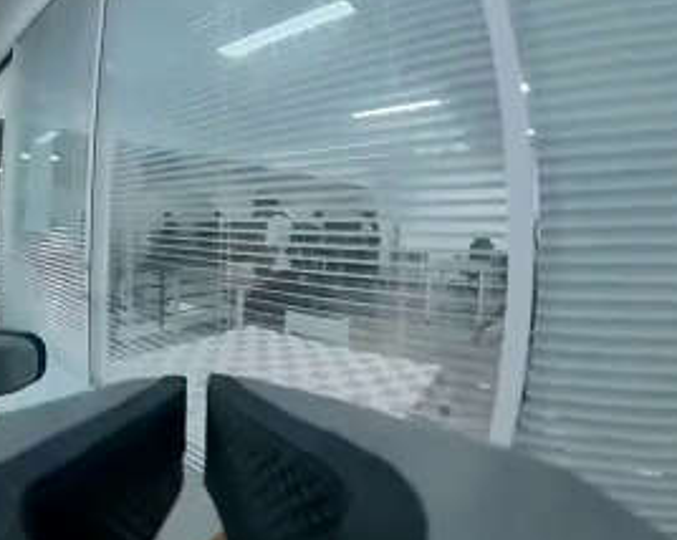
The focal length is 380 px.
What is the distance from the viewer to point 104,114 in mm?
911

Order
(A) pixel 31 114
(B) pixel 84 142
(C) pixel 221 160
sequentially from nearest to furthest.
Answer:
(C) pixel 221 160 → (B) pixel 84 142 → (A) pixel 31 114

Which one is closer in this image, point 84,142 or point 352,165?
point 352,165

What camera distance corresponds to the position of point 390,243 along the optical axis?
23.80 inches

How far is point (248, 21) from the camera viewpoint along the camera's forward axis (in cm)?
65.7

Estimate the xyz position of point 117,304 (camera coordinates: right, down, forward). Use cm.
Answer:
(-59.3, 11.7, 94.4)

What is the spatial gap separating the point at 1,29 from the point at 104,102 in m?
1.71

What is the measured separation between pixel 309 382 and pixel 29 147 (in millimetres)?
1509

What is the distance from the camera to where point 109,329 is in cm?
97.0

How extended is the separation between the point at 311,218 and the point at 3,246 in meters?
1.73

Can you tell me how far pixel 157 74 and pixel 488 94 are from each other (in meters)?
0.75

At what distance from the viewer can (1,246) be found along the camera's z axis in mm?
1418

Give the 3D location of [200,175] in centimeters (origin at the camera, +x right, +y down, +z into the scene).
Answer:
(-28.4, -19.8, 75.8)

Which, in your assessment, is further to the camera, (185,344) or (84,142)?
(84,142)

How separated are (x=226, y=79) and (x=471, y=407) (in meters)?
0.72

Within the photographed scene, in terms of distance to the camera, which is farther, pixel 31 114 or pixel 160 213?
pixel 31 114

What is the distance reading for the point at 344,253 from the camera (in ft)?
2.10

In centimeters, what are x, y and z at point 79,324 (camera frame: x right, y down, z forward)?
(-80.0, 21.1, 104.5)

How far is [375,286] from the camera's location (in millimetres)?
622

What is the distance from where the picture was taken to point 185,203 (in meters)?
0.79

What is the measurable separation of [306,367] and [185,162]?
500 mm

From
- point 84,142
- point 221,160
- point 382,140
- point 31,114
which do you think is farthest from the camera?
point 31,114

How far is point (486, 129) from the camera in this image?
0.52 meters
